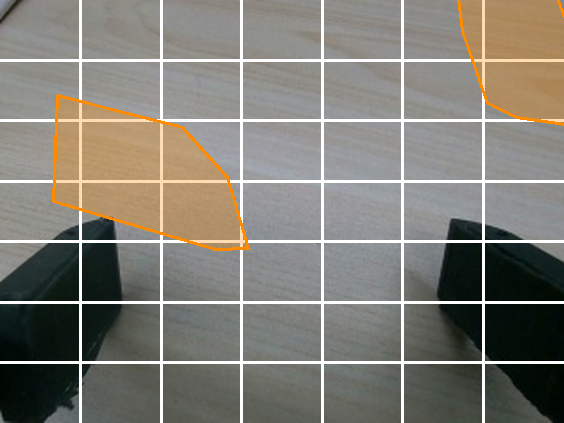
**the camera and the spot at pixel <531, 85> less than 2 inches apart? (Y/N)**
N.

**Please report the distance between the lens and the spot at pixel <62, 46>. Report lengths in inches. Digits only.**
5.5

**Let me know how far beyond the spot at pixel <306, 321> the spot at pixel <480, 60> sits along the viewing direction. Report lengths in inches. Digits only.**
2.1

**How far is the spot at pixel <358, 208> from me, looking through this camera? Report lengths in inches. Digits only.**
4.6

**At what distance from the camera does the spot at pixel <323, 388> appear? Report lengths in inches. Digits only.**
3.6

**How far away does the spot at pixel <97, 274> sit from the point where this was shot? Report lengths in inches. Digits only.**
2.8

